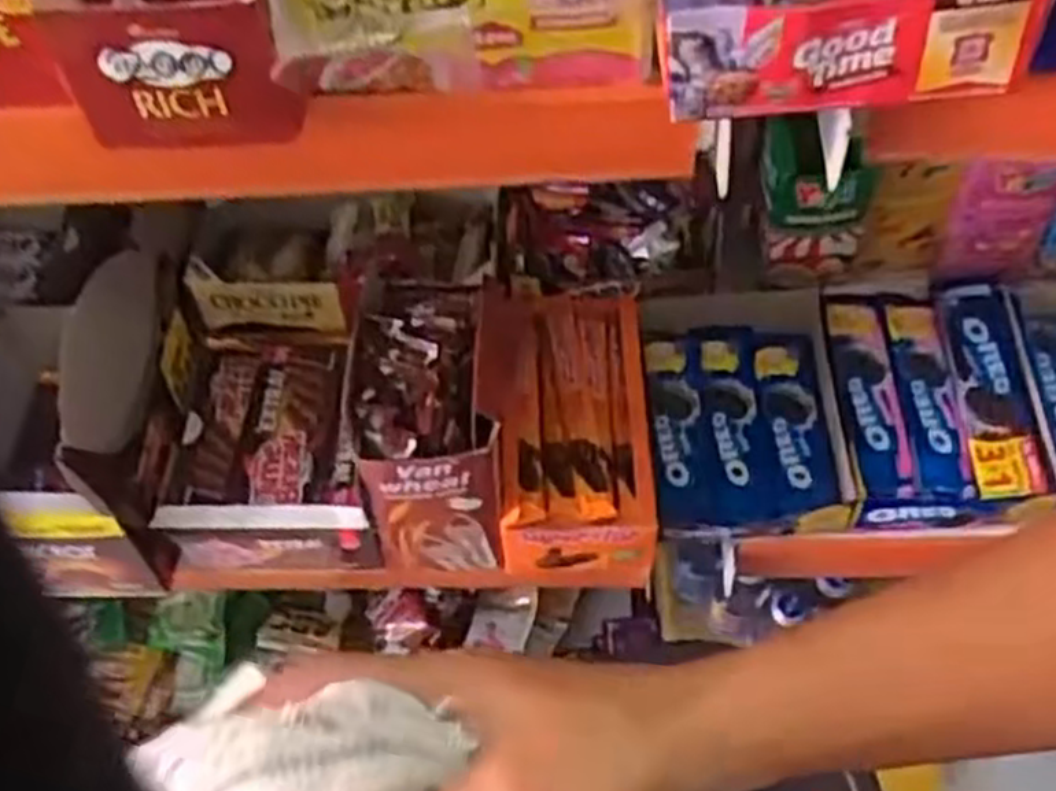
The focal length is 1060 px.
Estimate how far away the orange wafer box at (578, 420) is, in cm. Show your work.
Endpoints: (555, 294), (584, 587)
Physical span: about 21.7 cm
Span in pixels = sqrt((584 - 555)^2 + (587 - 294)^2) = 294 px
Distance = focal length * physical span / span in pixels = 1060 * 21.7 / 294 = 78.2 cm
